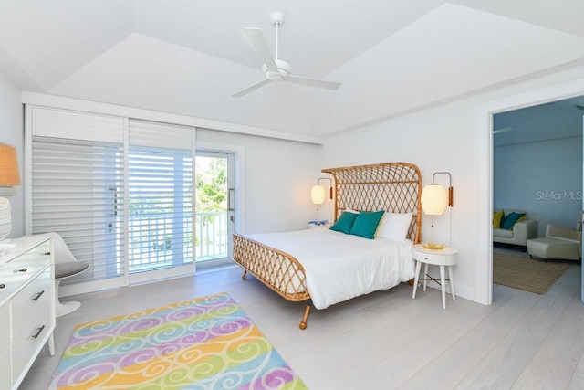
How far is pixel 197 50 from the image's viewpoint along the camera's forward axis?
2938mm

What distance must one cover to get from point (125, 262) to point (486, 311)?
457 cm

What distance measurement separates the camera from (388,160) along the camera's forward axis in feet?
13.3

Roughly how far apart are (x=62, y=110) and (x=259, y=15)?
8.96 feet

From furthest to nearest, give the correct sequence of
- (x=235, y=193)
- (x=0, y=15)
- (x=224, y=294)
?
(x=235, y=193) > (x=224, y=294) > (x=0, y=15)

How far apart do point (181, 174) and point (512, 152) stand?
7.48 metres

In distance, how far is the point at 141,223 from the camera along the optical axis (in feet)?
11.8

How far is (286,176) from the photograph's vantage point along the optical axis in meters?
5.14

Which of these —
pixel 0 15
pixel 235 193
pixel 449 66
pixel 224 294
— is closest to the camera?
pixel 0 15

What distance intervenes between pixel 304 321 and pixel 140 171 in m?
3.04

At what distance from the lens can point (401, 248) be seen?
10.4ft

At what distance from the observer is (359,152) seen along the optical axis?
458cm

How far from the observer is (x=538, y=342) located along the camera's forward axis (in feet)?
7.11

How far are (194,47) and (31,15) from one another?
135 cm

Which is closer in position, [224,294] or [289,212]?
[224,294]

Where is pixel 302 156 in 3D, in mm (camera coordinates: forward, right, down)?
(5324, 225, -822)

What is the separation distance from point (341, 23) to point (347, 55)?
58 centimetres

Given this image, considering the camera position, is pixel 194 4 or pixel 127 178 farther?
pixel 127 178

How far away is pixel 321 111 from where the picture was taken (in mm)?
4383

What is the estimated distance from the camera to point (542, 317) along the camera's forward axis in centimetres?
260

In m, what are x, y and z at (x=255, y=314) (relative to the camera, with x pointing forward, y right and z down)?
(2.71, -0.39, 1.31)

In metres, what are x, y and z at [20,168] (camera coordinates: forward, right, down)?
(2.85, -3.12, -0.30)

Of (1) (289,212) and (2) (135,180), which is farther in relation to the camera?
(1) (289,212)
